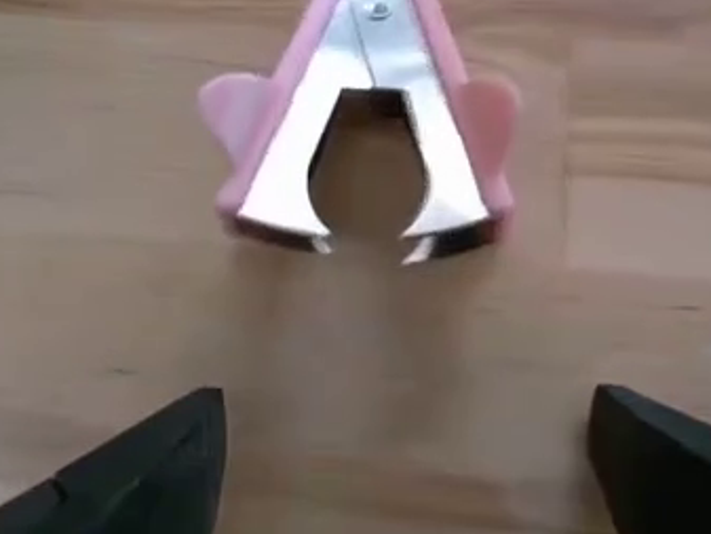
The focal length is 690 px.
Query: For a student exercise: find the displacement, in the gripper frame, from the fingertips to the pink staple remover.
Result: 8 millimetres to the left, 55 millimetres up and 27 millimetres forward
